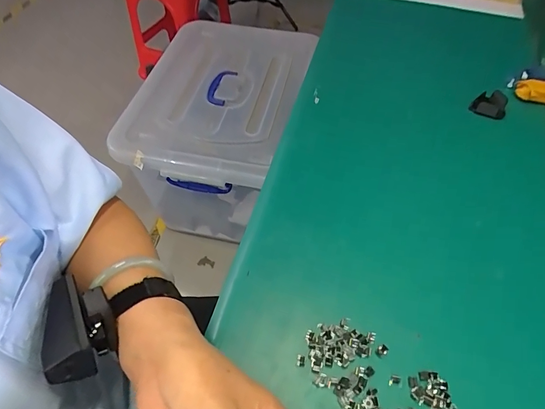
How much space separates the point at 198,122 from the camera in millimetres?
1014

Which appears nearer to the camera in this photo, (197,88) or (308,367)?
(308,367)

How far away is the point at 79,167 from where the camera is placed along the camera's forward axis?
1.004 feet

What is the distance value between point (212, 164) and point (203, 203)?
306mm

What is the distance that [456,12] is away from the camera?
1.970 feet

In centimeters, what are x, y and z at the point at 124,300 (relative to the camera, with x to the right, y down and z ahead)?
(-10.7, 6.9, 26.6)

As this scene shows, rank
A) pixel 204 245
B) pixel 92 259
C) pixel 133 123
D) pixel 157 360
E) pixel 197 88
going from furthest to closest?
pixel 204 245, pixel 197 88, pixel 133 123, pixel 92 259, pixel 157 360

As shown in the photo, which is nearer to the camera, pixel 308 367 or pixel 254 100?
pixel 308 367

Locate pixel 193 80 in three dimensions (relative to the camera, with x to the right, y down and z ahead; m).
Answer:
(-0.236, -0.370, 1.101)

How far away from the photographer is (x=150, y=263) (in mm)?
297

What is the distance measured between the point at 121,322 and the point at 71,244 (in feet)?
0.301

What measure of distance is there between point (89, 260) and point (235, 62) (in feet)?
3.016

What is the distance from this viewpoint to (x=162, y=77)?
111.7cm

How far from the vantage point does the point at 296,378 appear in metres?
0.280

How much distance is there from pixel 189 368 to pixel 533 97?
50.4cm

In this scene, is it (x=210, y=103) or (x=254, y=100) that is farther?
(x=254, y=100)

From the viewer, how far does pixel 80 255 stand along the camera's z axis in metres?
0.303

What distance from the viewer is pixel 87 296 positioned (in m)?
0.258

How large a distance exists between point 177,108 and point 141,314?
2.910 feet

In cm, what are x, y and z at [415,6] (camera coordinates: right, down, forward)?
(23.3, -32.5, 60.6)

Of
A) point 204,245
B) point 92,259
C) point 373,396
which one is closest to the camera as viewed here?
point 373,396

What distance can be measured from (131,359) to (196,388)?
0.059 m

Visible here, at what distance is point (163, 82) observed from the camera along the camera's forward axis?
110.2cm
